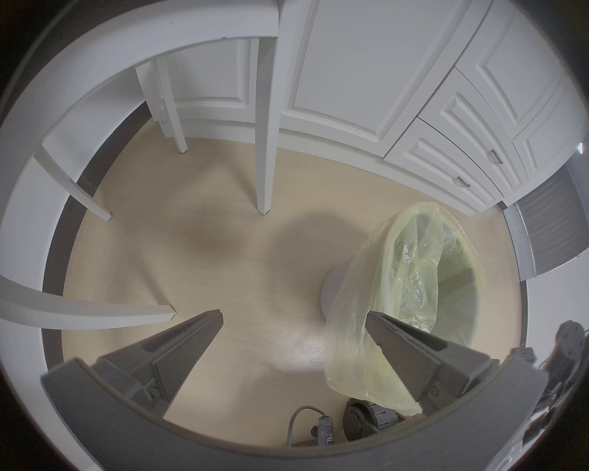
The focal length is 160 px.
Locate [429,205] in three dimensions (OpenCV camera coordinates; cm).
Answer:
(18.7, -4.3, 17.7)

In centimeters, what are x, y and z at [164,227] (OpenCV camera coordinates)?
(-33.1, -2.4, 33.8)

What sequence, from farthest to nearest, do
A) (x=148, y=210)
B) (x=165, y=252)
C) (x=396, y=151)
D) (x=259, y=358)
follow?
(x=396, y=151) > (x=148, y=210) > (x=165, y=252) > (x=259, y=358)

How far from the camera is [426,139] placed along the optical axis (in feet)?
1.157

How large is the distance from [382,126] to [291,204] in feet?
1.163

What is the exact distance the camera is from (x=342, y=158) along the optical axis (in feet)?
1.679

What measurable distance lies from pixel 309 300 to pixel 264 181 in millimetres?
273

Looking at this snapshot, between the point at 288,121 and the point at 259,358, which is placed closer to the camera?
the point at 259,358

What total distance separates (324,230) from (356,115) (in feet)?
1.096

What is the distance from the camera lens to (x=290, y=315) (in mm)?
328

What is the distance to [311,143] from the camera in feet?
1.542

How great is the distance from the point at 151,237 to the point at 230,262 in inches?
9.01

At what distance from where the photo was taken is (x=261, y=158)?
0.782 feet

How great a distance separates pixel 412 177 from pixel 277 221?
56.1 centimetres

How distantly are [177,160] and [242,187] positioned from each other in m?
0.257

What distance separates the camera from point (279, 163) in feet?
1.565

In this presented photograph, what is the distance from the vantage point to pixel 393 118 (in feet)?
1.088

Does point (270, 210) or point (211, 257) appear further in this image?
point (270, 210)

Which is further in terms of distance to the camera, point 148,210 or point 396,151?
point 396,151

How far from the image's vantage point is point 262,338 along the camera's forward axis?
0.300 m

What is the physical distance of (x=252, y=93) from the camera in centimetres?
32.1

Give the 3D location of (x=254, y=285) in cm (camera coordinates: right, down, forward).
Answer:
(-8.7, 10.8, 33.8)

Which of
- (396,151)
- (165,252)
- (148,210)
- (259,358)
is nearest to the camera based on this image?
(259,358)
